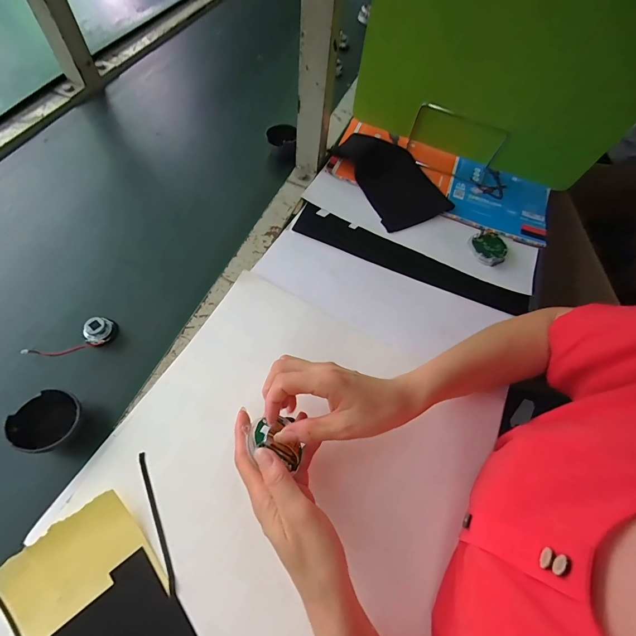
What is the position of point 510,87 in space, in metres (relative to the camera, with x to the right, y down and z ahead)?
(0.250, -0.300, 0.439)

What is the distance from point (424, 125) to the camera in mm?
624

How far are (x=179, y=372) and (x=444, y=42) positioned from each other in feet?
1.573

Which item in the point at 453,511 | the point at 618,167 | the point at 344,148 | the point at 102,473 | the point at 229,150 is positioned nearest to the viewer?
the point at 102,473

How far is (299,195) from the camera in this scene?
21.23 inches

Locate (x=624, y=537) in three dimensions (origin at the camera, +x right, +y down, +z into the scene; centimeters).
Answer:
(17.2, 12.4, 19.0)

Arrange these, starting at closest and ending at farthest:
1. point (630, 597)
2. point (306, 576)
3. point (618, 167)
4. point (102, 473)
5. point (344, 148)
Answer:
1. point (630, 597)
2. point (306, 576)
3. point (102, 473)
4. point (344, 148)
5. point (618, 167)

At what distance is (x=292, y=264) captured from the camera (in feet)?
1.543

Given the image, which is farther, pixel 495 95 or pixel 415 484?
pixel 495 95

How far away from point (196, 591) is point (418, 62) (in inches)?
26.26

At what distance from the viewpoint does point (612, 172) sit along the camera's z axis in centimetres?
106.4

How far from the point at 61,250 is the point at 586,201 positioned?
146.0 cm

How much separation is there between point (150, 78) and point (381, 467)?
0.795 meters

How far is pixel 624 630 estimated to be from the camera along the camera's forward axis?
16.9 centimetres

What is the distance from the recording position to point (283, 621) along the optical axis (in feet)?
0.995

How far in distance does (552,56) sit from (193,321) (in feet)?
1.638

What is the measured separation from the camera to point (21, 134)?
55.3 cm

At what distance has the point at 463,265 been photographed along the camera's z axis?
50.0cm

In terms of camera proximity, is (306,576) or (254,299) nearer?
(306,576)

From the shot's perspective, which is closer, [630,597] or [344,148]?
[630,597]

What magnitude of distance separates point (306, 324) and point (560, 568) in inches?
12.62

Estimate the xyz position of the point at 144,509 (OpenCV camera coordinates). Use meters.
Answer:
(-0.166, 0.183, 0.323)

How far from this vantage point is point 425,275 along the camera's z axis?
490 mm
